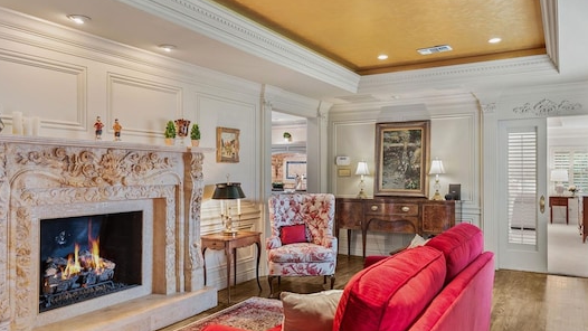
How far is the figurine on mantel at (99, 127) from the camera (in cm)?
352.1
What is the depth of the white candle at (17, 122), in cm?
297.3
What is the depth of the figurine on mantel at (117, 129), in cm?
365.6
